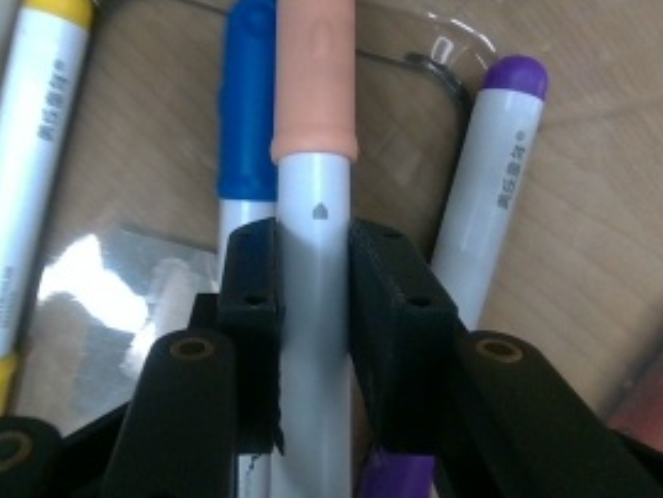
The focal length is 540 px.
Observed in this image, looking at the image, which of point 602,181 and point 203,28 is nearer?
point 203,28

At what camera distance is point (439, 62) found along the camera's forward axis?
144 mm

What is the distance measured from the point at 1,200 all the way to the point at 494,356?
0.11 metres

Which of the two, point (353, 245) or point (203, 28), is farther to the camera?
point (203, 28)

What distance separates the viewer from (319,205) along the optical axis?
9.5 cm

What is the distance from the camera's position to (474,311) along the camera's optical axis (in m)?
0.14

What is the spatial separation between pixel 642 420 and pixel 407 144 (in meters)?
0.10

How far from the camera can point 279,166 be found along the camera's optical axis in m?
0.10

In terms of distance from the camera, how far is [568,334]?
0.16 meters

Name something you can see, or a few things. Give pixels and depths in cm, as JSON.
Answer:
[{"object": "yellow marker", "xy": [3, 178], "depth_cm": 11.5}, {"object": "blue marker", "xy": [247, 104], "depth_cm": 11.6}, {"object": "purple marker", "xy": [489, 178], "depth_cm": 13.2}]

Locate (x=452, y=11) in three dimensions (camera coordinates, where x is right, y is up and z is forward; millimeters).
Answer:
(31, 62, 143)

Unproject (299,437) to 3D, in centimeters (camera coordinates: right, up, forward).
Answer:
(-0.6, -3.2, 9.1)

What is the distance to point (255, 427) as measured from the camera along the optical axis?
8.0 cm

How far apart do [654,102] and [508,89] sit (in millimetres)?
50

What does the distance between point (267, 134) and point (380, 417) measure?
2.60 inches

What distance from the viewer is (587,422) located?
0.205 ft

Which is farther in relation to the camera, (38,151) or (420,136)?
(420,136)

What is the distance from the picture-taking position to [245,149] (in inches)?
4.54
